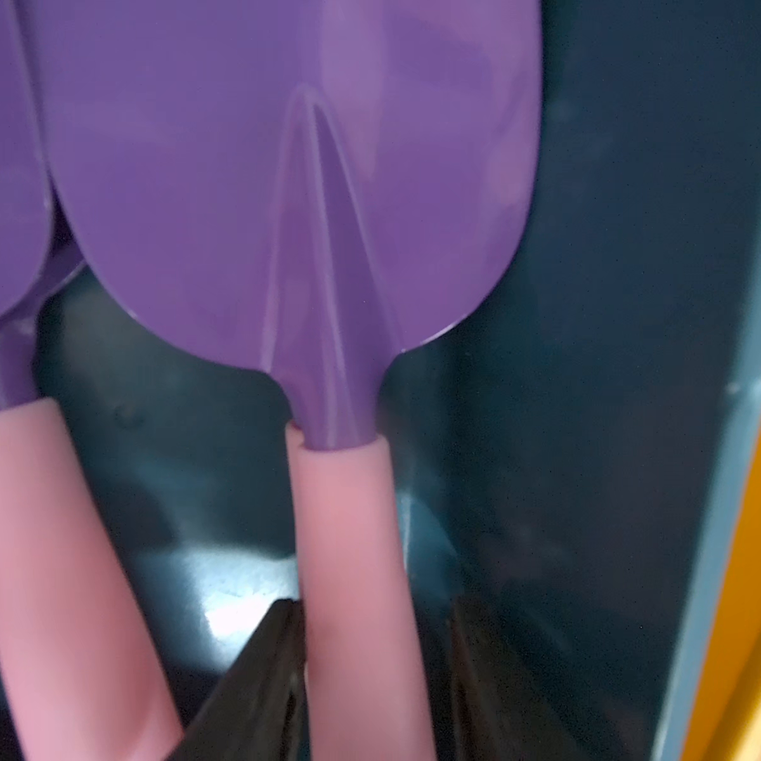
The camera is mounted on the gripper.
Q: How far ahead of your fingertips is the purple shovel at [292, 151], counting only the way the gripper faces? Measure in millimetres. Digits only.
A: 14
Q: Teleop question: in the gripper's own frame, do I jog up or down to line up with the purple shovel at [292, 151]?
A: up
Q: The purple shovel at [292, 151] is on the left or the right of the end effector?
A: left
